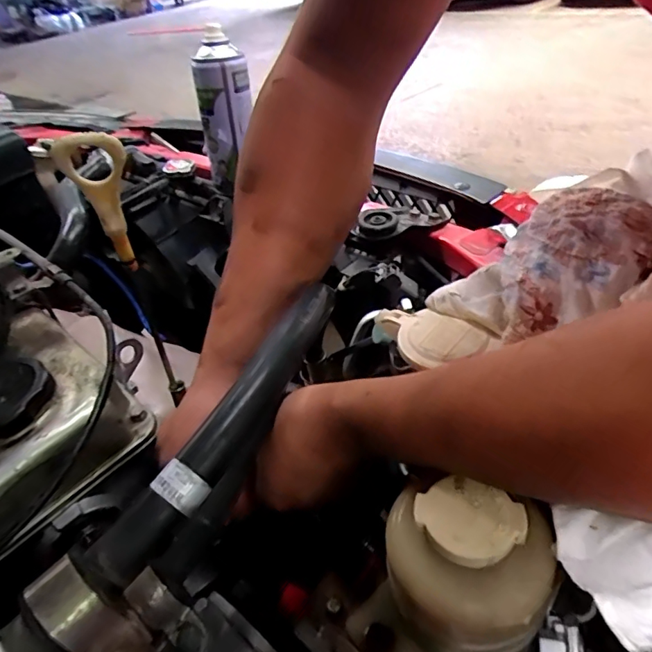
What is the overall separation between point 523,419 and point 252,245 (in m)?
0.225

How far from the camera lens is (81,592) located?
0.205 metres

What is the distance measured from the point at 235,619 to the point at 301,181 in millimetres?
276

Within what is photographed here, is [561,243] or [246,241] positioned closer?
[561,243]

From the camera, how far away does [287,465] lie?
0.993ft

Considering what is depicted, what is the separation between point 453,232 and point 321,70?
0.828 feet

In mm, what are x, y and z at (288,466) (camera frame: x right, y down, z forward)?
(-23, 86, 303)

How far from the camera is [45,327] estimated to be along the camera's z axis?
1.308ft

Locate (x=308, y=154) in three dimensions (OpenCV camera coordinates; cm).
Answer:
(-1.2, -12.0, 34.4)

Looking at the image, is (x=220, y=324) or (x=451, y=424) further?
(x=220, y=324)

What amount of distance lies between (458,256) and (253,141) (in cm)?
24.1

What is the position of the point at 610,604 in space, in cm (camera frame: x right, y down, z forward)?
(10.3, 10.1, 17.9)

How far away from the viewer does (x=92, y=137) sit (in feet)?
0.897

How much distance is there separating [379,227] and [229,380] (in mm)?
237

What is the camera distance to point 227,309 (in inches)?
13.78

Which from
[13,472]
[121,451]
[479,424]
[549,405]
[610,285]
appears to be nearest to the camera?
[549,405]

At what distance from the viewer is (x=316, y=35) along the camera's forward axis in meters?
0.316

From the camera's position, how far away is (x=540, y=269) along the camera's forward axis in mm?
266

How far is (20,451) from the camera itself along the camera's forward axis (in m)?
0.313

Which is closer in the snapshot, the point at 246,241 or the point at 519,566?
the point at 519,566

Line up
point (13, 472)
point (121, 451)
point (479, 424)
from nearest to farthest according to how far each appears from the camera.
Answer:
point (479, 424)
point (13, 472)
point (121, 451)

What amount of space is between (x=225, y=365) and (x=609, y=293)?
0.242 m

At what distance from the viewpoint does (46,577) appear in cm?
20.7
